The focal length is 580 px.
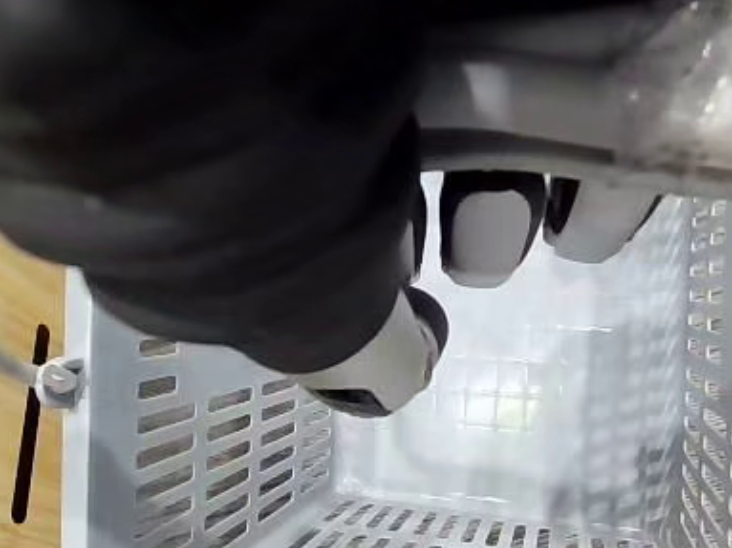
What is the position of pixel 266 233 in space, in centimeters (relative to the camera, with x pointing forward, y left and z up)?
(5.8, 1.0, 0.4)

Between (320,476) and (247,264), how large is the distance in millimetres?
347

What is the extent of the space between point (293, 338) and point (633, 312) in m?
0.326

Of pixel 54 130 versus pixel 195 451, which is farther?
pixel 195 451

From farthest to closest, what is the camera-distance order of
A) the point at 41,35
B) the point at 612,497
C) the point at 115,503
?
the point at 612,497 → the point at 115,503 → the point at 41,35

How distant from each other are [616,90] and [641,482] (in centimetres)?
34.4

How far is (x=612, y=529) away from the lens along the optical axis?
33.9 centimetres

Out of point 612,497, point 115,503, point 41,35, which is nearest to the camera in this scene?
point 41,35

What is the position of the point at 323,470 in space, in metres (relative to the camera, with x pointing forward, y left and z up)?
(0.382, 0.028, -0.131)

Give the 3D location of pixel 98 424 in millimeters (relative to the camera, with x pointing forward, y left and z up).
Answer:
(235, 109, -61)

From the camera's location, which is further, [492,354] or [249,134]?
[492,354]

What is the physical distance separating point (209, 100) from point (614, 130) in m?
0.041

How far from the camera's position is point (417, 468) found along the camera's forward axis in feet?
1.266

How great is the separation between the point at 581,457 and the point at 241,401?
21.0 centimetres

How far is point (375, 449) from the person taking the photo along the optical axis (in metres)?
0.395

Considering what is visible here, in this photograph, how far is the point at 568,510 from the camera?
1.156 feet

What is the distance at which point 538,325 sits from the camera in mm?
371

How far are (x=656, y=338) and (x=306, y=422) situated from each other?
8.74 inches

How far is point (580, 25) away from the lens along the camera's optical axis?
0.061 m

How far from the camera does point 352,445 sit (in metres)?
0.399

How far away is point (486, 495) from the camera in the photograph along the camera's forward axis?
1.218 ft

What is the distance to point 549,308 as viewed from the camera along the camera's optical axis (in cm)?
36.9

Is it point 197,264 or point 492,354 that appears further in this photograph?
point 492,354
